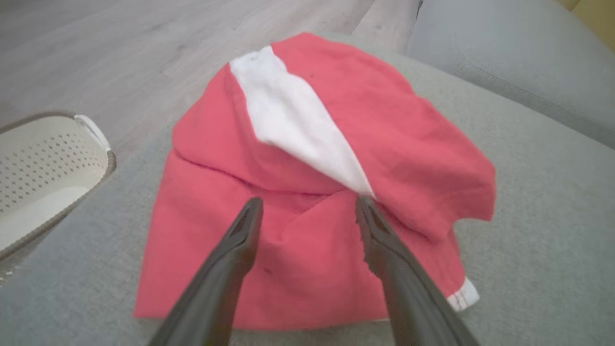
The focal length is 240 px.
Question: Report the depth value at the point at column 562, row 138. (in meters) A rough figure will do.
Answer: 0.23 meters

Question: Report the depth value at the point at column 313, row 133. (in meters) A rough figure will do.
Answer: 0.11 meters

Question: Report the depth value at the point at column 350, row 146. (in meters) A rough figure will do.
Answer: 0.11 meters

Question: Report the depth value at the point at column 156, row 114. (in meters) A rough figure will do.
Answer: 0.63 meters

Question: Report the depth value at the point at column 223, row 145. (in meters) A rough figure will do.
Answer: 0.13 meters

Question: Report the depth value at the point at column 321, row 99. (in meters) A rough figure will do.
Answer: 0.12 meters

